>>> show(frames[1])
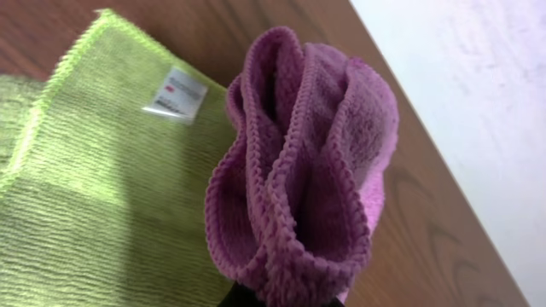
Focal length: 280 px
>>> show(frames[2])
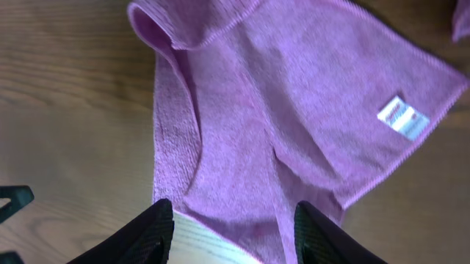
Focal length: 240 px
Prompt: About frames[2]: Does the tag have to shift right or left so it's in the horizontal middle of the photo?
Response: Left.

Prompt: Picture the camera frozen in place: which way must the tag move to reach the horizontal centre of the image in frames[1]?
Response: Right.

